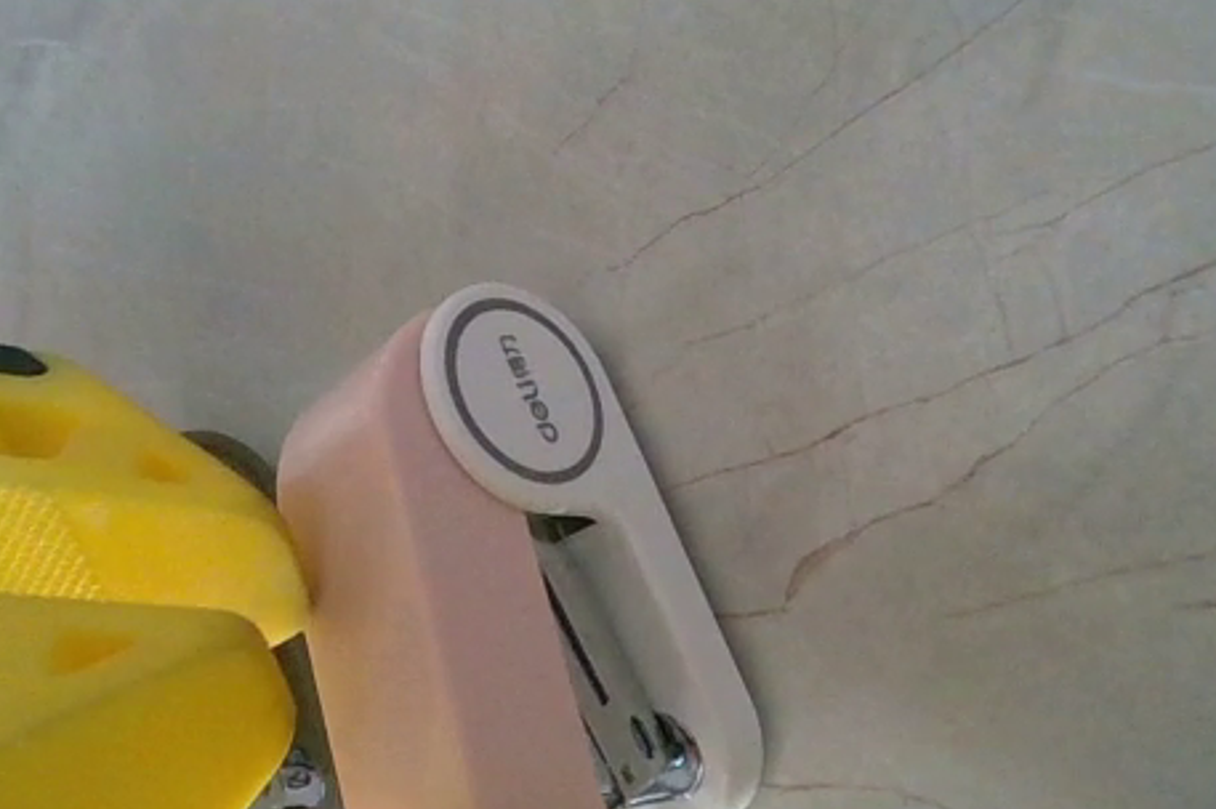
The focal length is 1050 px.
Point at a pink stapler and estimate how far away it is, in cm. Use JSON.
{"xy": [514, 632], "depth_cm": 9.8}
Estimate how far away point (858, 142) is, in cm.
9.9
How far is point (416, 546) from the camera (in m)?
0.096
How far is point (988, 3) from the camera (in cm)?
9.0
